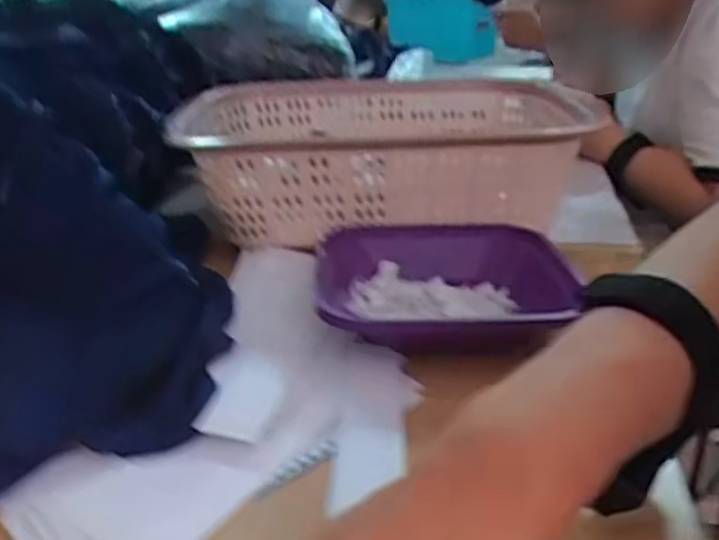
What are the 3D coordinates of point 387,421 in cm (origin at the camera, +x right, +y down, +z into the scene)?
(1.6, 8.8, 41.1)

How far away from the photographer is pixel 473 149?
1.634ft

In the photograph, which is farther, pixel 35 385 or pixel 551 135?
pixel 551 135

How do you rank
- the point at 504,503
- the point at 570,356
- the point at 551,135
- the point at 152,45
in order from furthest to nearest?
1. the point at 152,45
2. the point at 551,135
3. the point at 570,356
4. the point at 504,503

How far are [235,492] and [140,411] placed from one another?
0.242 feet

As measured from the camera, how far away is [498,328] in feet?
1.386

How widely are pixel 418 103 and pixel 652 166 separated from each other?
0.855 feet

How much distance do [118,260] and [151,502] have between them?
0.484ft

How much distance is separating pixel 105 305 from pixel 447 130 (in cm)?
39.6

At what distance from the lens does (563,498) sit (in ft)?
0.808

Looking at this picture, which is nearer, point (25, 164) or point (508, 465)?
point (508, 465)

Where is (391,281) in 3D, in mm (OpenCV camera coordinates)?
(24, 9, 525)

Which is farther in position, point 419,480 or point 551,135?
point 551,135

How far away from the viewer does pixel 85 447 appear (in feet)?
1.221

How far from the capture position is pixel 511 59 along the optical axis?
1.011m

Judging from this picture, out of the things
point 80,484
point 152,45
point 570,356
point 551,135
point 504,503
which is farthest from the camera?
point 152,45

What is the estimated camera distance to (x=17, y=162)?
385 mm

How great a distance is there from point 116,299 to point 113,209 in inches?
2.46

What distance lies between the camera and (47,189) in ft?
1.310

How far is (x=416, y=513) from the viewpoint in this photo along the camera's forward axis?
253 millimetres

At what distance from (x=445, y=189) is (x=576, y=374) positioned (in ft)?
0.913

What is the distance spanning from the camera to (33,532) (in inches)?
12.84

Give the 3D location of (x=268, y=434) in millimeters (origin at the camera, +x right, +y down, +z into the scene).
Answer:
(-49, 89, 384)
